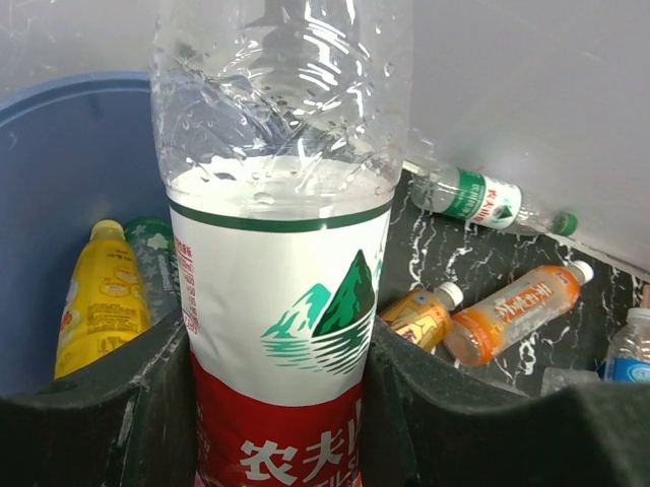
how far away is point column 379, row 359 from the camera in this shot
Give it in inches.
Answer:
roughly 3.6in
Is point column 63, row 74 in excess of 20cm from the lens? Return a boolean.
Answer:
true
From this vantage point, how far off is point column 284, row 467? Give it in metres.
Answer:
roughly 0.098m
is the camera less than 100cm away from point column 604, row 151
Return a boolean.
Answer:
true
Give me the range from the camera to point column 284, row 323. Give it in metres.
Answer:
roughly 0.087m
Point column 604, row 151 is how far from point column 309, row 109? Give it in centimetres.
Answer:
roughly 54.5cm
